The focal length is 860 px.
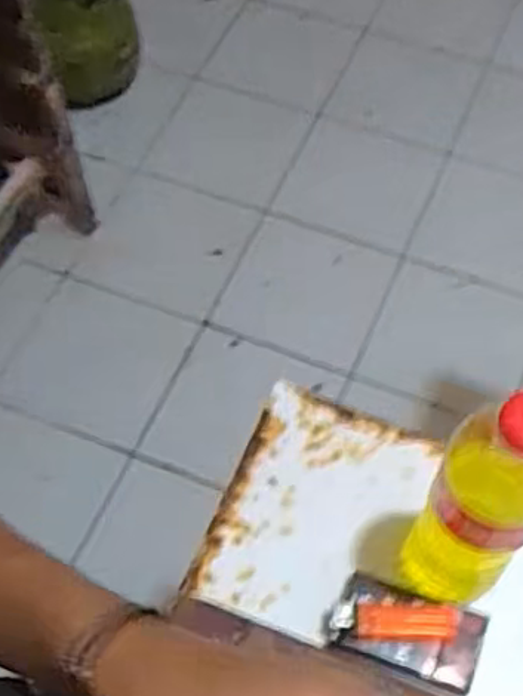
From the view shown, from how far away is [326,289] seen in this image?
5.319ft

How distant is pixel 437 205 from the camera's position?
175.0 cm

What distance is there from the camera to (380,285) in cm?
163.3

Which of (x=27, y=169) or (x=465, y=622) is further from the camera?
(x=27, y=169)

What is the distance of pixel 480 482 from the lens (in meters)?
0.46

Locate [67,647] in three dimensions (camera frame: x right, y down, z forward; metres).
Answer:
(-0.065, 0.100, 0.280)

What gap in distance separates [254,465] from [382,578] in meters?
0.12

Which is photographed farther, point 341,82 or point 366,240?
point 341,82

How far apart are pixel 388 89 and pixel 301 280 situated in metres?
0.57

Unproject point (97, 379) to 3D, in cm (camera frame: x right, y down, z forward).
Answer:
(-30.2, 6.1, 159.1)

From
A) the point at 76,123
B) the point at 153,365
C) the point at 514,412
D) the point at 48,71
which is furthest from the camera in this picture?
the point at 76,123

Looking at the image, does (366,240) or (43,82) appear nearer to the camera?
(43,82)

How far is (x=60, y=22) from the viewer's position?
1882mm

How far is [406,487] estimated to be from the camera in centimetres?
60.8

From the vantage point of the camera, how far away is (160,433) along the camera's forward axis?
1.49 metres

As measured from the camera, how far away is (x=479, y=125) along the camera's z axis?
1.92m

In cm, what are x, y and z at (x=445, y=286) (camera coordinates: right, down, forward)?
(34.8, -11.4, 162.5)

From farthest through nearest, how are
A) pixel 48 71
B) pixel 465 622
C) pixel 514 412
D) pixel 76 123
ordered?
1. pixel 76 123
2. pixel 48 71
3. pixel 465 622
4. pixel 514 412

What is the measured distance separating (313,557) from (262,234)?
46.39 inches

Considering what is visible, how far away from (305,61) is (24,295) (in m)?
0.81

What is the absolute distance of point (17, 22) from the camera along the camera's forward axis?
1.33m

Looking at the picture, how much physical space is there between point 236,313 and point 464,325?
1.381ft
